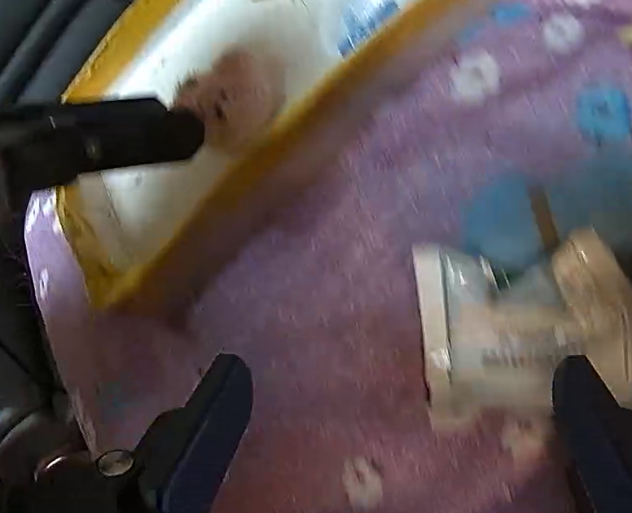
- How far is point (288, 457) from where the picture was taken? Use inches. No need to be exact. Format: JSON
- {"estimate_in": 8}
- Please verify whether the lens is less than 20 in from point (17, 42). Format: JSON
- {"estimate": false}
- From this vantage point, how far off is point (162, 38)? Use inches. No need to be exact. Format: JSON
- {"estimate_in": 13}
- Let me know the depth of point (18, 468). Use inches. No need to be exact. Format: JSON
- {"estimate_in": 35}
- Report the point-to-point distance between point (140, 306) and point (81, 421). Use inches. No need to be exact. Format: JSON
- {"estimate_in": 4}
